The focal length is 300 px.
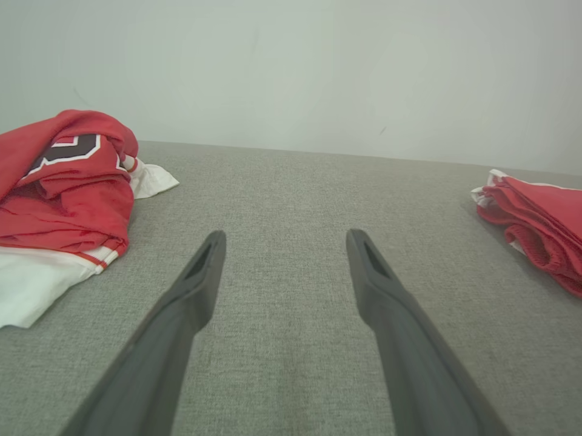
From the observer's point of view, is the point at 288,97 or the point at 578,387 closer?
the point at 578,387

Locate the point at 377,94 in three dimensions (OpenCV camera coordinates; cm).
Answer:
(16.9, -24.0, 58.2)

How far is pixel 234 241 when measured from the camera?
0.790 feet

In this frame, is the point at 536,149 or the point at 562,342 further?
the point at 536,149

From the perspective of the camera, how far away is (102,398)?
5.1 centimetres

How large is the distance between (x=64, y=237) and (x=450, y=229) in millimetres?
330

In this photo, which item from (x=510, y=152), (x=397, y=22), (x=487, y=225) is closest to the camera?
(x=487, y=225)

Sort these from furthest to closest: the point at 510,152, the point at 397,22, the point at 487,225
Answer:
the point at 510,152 → the point at 397,22 → the point at 487,225

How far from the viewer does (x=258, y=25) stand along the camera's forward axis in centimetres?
50.6

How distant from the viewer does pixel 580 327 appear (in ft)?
0.693

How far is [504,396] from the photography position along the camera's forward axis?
0.550ft

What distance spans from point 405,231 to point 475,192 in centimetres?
11.2

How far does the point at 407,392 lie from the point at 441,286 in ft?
0.622

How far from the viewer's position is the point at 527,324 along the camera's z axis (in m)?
0.208

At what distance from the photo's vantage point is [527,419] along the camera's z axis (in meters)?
0.160

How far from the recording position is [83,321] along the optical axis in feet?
0.565

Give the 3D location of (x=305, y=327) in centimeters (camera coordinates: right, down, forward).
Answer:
(1.0, 7.2, 18.7)

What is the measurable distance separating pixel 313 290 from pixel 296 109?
45.8cm

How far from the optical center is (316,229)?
0.871ft

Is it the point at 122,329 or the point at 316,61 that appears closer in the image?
the point at 122,329

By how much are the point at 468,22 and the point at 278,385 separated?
26.15 inches

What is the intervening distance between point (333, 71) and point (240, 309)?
1.659 feet

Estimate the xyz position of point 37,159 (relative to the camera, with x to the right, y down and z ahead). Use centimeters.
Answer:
(-18.9, -4.4, 20.8)
